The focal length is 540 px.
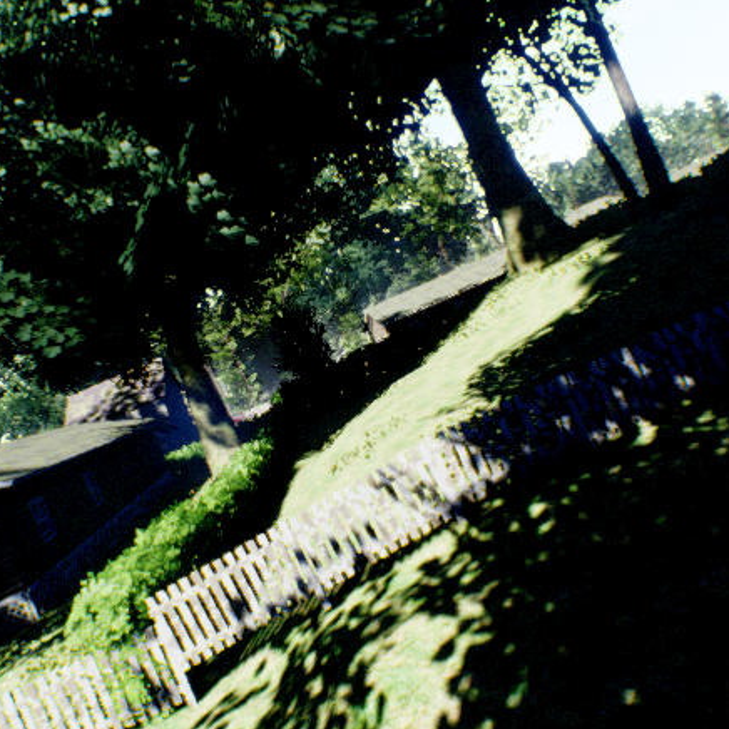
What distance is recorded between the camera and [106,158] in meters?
15.6

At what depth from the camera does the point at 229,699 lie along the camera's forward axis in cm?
796

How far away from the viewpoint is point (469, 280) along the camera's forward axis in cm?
5456

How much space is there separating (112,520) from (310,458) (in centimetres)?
1005

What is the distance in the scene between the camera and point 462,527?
870cm

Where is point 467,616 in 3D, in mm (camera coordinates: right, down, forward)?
(1250, 3137, 6972)

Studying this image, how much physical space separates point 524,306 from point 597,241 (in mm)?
4811

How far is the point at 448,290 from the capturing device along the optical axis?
53.9 meters

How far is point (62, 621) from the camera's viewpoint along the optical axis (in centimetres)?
1547

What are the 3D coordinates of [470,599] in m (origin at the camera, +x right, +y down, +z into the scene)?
(1.34, 3.04, 7.23)

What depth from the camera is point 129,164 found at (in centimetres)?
1509

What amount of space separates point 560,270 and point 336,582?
15488mm

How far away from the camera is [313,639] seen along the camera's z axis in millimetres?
8145

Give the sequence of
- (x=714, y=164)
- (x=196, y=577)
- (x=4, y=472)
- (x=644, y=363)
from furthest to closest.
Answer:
(x=714, y=164) → (x=4, y=472) → (x=644, y=363) → (x=196, y=577)

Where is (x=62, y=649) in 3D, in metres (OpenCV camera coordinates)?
(-7.55, 7.12, 12.92)

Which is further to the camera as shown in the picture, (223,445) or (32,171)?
(223,445)

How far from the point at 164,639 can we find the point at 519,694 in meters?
5.35

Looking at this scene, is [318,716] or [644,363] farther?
[644,363]

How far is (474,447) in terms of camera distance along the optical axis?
8768 mm

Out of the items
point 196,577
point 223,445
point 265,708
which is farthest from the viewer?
point 223,445

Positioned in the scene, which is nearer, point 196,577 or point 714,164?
point 196,577

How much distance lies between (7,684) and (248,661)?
8.03 m

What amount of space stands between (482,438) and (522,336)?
9.23 metres
